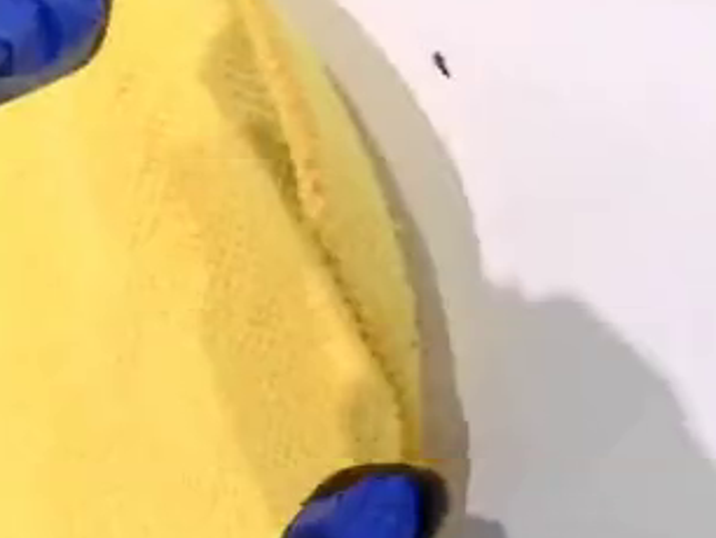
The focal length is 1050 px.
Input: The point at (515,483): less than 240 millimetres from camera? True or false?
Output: true
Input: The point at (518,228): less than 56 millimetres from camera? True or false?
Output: false
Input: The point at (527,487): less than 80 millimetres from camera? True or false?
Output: false
